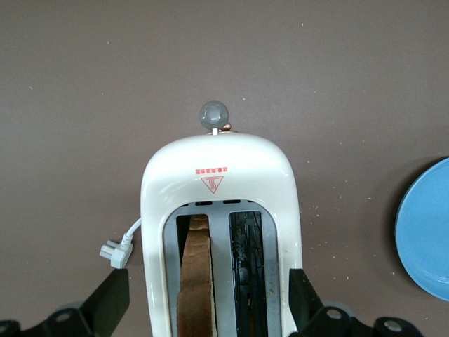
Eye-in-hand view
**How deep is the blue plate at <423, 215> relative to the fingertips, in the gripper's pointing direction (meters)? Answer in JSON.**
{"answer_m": 0.196}

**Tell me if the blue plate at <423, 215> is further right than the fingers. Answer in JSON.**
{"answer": true}

